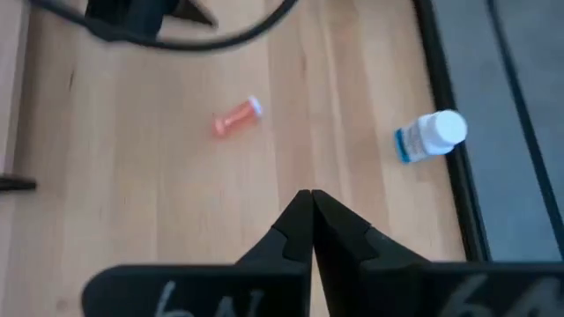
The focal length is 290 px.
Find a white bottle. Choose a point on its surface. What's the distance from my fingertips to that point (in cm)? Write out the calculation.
Where the fingertips would meet: pixel (309, 205), depth ≈ 10.9 cm
White bottle: pixel (430, 136), depth ≈ 32.6 cm
Forward = object depth - fingertip depth = 32.6 - 10.9 = 21.7 cm
Right of the fingertips ≈ 16.0 cm
Down from the fingertips ≈ -4.1 cm
Total distance = sqrt(forward^2 + right^2 + down^2) = sqrt(21.7^2 + 16.0^2 + (-4.1)^2) = 27.3 cm
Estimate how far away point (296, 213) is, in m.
0.084
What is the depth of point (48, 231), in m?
0.296
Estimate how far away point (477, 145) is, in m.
1.410
